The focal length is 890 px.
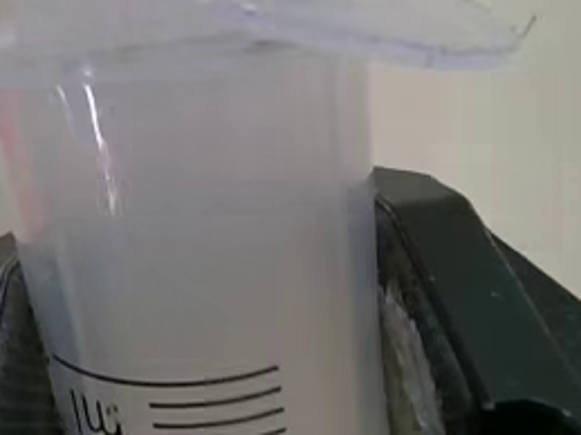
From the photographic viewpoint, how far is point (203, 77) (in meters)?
0.069

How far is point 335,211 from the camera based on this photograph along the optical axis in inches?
3.04

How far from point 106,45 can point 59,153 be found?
0.40 inches

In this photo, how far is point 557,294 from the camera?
0.071 metres

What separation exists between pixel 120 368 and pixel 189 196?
0.017 metres

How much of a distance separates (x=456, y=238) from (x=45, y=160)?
0.034 m

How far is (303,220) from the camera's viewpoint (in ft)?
0.249

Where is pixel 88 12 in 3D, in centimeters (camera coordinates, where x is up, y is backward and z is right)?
(1.6, -6.7, -1.6)

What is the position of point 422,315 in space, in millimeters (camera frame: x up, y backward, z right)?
(-7, -71, 10)

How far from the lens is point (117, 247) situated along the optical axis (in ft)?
0.240

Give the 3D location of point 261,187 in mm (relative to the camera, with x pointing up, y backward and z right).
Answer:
(3, -73, -3)

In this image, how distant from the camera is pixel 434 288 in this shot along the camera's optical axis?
0.232 ft

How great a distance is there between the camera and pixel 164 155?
2.77 inches

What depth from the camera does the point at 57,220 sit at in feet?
0.242

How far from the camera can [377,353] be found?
3.30 inches
